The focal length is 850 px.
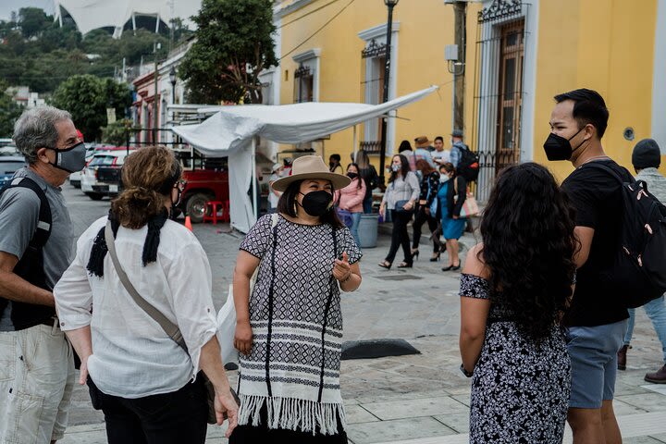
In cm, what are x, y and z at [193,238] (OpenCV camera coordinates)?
(-50, 6, 305)

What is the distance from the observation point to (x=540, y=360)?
10.3ft

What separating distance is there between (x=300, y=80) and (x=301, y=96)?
1.64 ft

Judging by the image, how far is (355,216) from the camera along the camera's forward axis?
14.3 m

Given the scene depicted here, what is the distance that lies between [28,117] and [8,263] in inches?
27.1

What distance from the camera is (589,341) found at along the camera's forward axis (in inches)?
141

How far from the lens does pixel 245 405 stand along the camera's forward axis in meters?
3.87

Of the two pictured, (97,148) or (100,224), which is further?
(97,148)

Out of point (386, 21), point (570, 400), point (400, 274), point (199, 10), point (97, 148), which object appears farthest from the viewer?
point (97, 148)

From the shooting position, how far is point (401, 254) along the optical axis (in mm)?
14289

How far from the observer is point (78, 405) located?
5.82 meters

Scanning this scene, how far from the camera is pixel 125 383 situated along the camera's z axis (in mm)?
2967

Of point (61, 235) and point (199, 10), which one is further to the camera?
point (199, 10)

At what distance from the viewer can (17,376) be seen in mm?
3523

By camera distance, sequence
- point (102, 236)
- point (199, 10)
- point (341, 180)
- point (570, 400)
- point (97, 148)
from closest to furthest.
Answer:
point (102, 236)
point (570, 400)
point (341, 180)
point (199, 10)
point (97, 148)

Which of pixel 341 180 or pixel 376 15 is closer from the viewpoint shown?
pixel 341 180

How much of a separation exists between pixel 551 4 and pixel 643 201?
426 inches

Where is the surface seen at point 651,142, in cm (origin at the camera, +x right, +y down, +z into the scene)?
(253, -63, 679)

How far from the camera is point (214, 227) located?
18641 mm

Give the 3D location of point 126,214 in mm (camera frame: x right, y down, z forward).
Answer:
(-719, -27, 2973)

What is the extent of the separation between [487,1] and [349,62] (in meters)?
6.98

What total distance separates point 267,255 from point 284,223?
192 millimetres

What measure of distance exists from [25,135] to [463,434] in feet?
9.92
